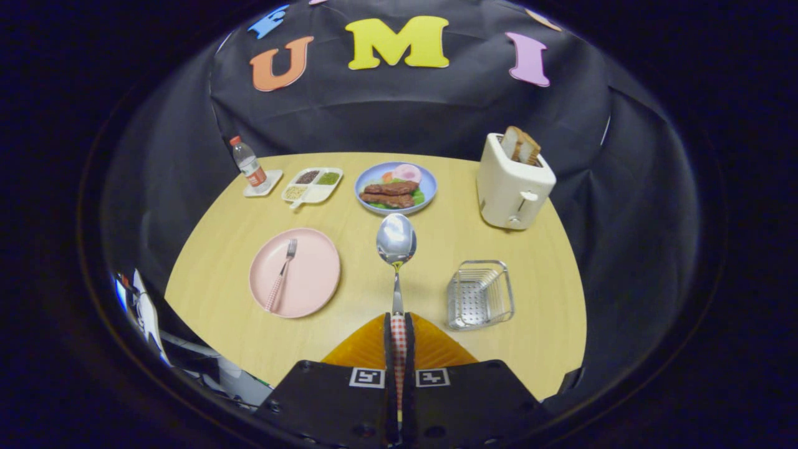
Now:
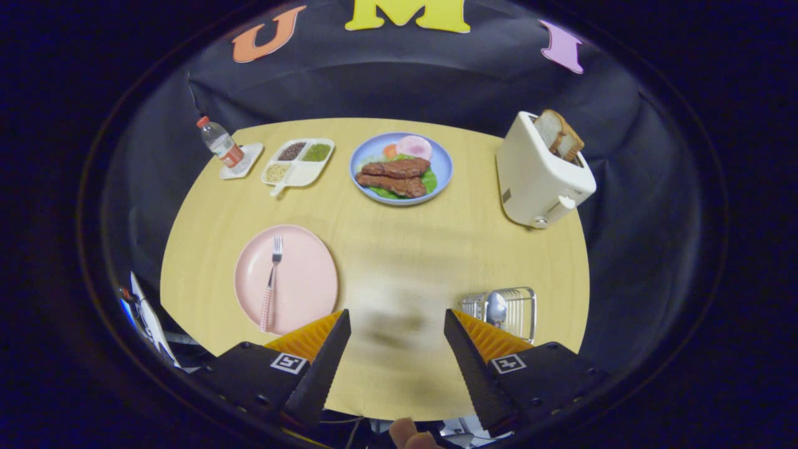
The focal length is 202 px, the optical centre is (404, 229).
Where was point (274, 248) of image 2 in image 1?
[289, 247]
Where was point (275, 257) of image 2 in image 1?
[289, 253]
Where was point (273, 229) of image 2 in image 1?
[290, 231]
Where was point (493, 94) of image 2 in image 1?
[474, 124]
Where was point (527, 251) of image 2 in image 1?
[508, 249]
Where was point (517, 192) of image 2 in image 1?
[489, 198]
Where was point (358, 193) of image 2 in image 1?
[361, 208]
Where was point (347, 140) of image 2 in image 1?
[353, 169]
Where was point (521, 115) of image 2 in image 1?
[489, 136]
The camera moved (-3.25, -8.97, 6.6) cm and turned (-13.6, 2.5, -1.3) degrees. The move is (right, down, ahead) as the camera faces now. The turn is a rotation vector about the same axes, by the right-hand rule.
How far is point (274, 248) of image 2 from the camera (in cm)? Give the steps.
Match in image 1: (289, 247)
Lens distortion: too large to triangulate
Depth: about 30.7 cm
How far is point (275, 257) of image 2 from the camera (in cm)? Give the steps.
Match in image 1: (289, 253)
Lens distortion: too large to triangulate
Depth: about 30.2 cm
